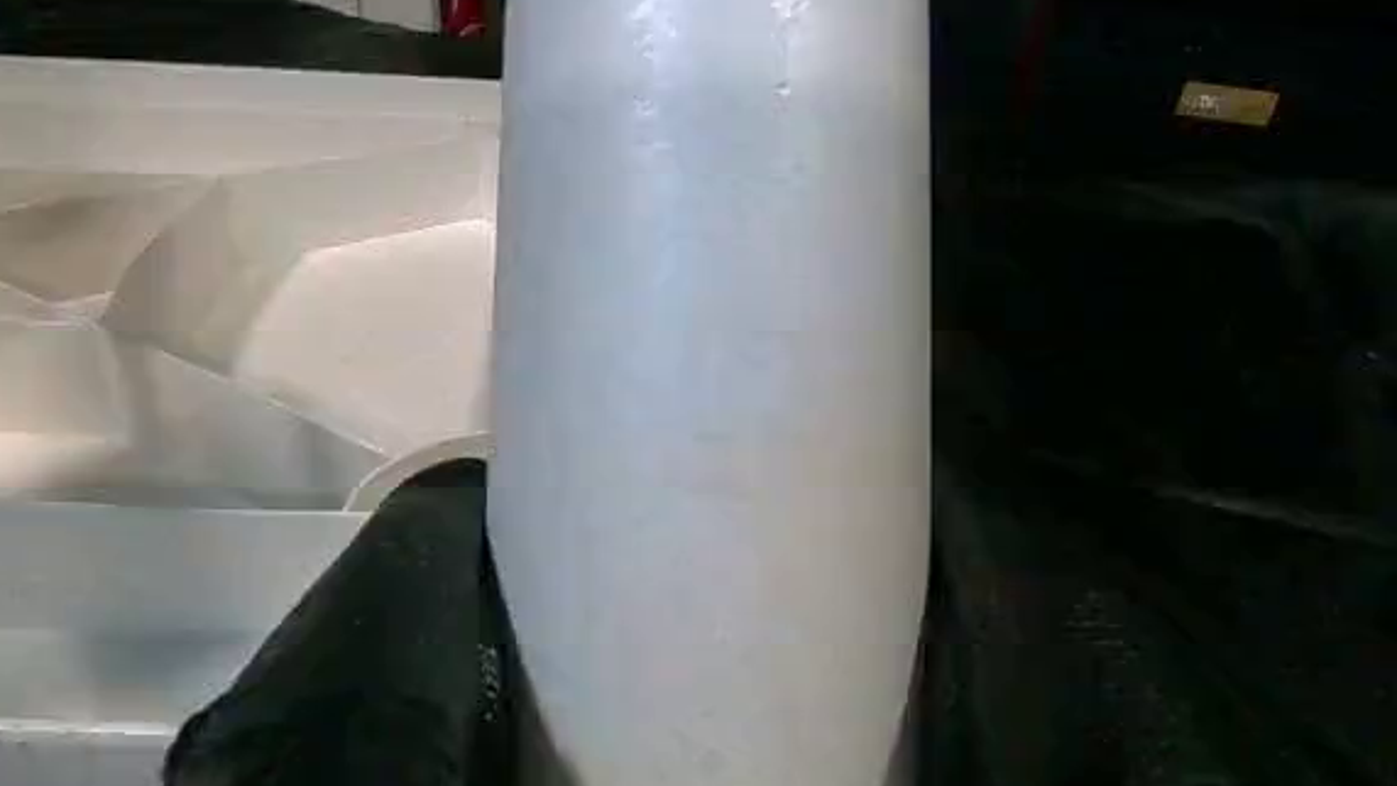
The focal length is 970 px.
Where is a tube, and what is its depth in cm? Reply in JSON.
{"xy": [713, 383], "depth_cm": 8.1}
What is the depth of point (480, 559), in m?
0.088
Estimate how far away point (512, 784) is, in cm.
8.5
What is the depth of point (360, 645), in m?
0.071
